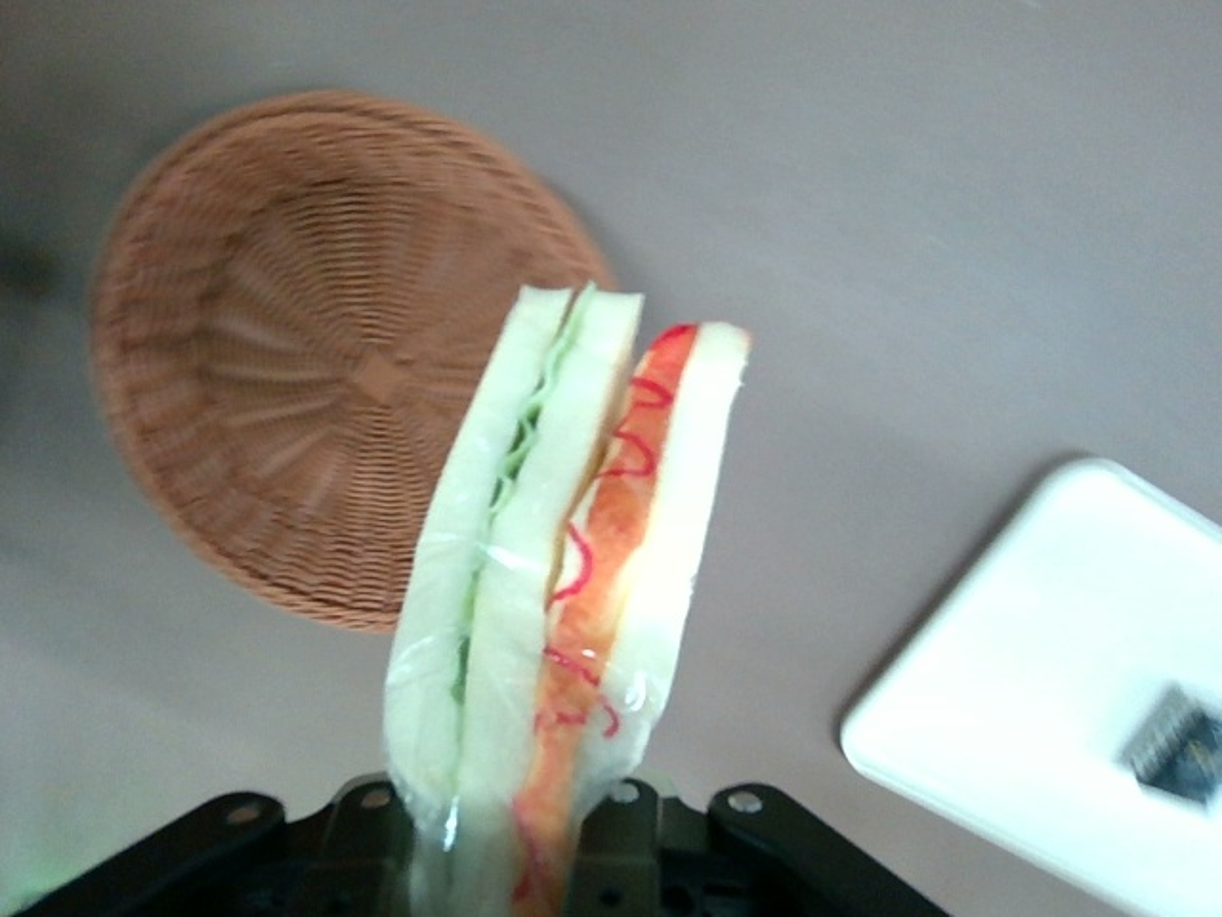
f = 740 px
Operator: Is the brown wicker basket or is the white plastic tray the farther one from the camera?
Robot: The white plastic tray
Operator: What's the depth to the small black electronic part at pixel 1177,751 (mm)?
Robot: Approximately 507 millimetres
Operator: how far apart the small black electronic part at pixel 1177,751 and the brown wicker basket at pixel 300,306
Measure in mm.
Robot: Approximately 640 millimetres
